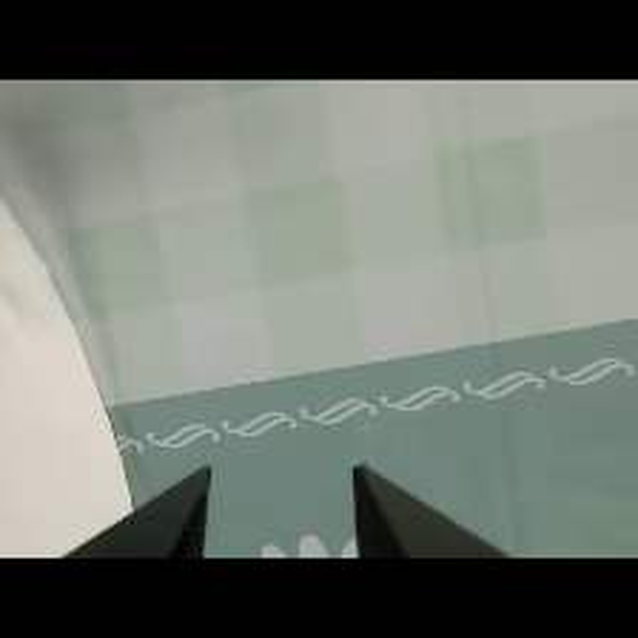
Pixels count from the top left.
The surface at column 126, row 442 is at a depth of 303 mm.
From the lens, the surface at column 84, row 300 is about 300 mm away.
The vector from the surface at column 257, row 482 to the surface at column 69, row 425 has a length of 92 mm.
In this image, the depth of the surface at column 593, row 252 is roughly 287 mm.
